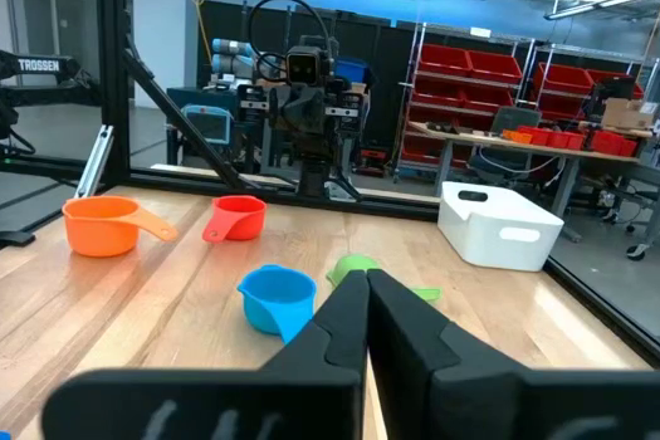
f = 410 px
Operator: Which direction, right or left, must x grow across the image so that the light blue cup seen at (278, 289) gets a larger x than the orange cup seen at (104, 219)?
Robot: right
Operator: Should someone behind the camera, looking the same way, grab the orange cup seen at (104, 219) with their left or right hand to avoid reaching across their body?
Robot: left
